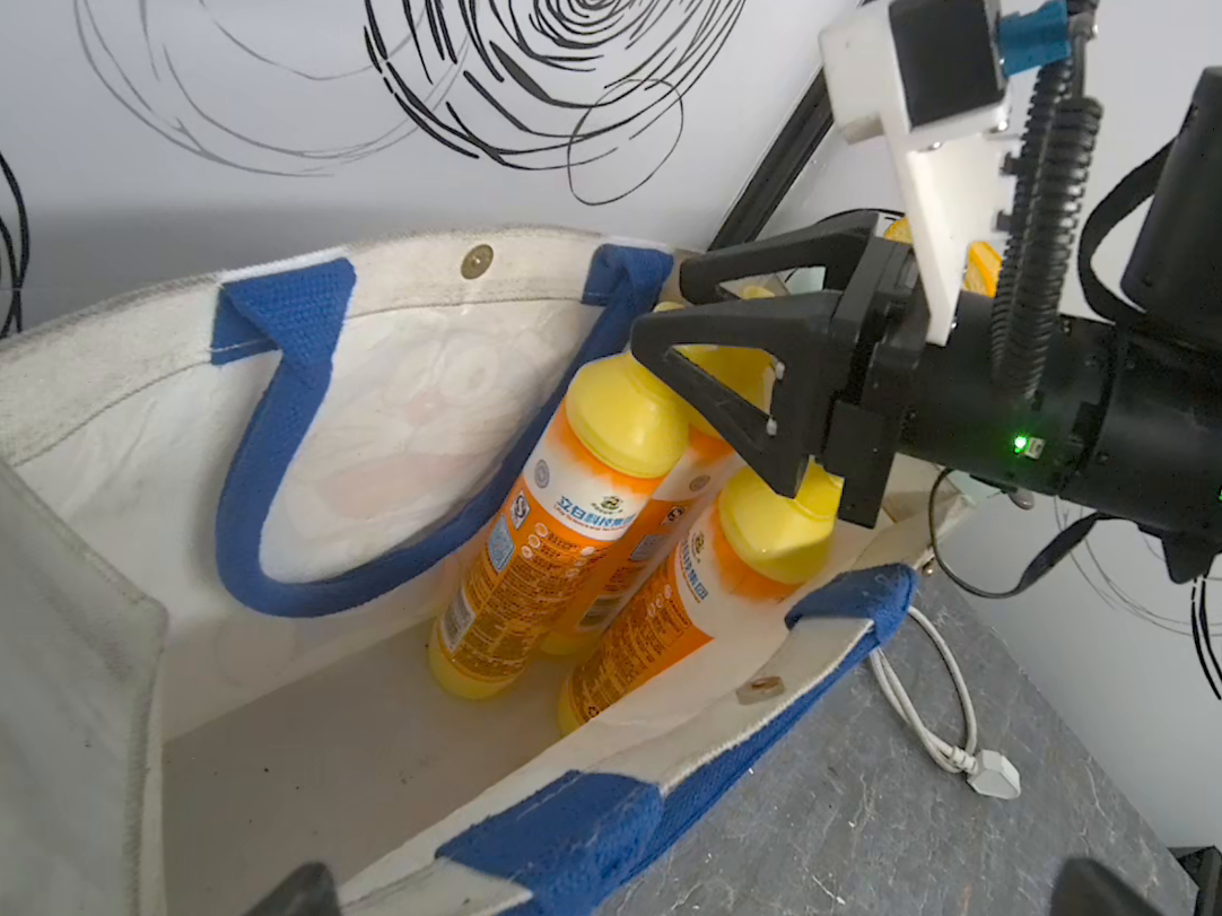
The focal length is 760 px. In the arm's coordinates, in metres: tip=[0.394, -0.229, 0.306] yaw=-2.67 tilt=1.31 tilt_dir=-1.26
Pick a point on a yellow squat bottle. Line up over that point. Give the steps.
Yellow squat bottle: at (614, 437)
Where the gripper would land: below the image
Error right in the image ≈ 0.022 m
Error up in the image ≈ 0.182 m
Image right, in the arm's axes = (cos(yaw), sin(yaw)) = (cos(-2.67), sin(-2.67)) = (-0.891, -0.454)
Image up, in the arm's axes = (-sin(yaw), cos(yaw)) = (0.454, -0.891)
Move = error right × image right + error up × image up = 0.022 × (-0.891, -0.454) + 0.182 × (0.454, -0.891) = (0.063, -0.172) m
New position = tip + move = (0.394, -0.229) + (0.063, -0.172) = (0.457, -0.401) m
Length of the move = √(0.063² + (-0.172)²) = 0.183 m
Lined up already (within 0.02 m)? 0.183 ≥ 0.02, so no
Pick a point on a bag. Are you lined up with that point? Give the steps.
Bag: at (200, 485)
Where the gripper would land: below the image
Error right in the image ≈ -0.099 m
Error up in the image ≈ 0.134 m
Image right, in the arm's axes = (cos(yaw), sin(yaw)) = (cos(-2.67), sin(-2.67)) = (-0.891, -0.454)
Image up, in the arm's axes = (-sin(yaw), cos(yaw)) = (0.454, -0.891)
Move = error right × image right + error up × image up = -0.099 × (-0.891, -0.454) + 0.134 × (0.454, -0.891) = (0.149, -0.074) m
New position = tip + move = (0.394, -0.229) + (0.149, -0.074) = (0.543, -0.303) m
Length of the move = √(0.149² + (-0.074)²) = 0.166 m
Lined up (within 0.02 m)? 0.166 ≥ 0.02, so no
